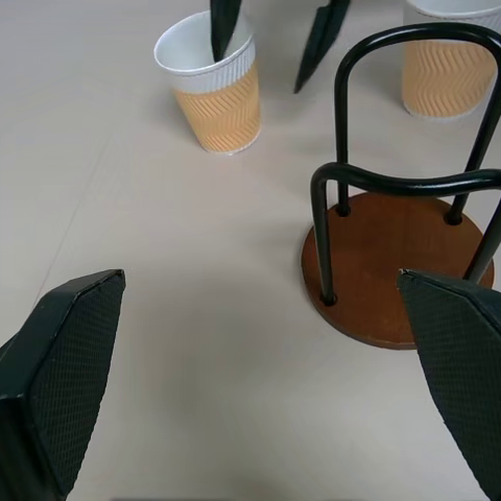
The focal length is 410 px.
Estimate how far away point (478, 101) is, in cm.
28.7
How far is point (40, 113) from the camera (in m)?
0.428
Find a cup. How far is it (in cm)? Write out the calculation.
Pixel: (217, 96)
Endpoints: (179, 102), (255, 61)
Apparent size = sqrt((255 - 179)^2 + (102 - 61)^2) = 86 px
Physical size ≈ 6.0 cm
Distance = focal length * physical size / apparent size = 410 * 6.0 / 86 = 28.6 cm
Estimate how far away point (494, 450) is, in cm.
6.7
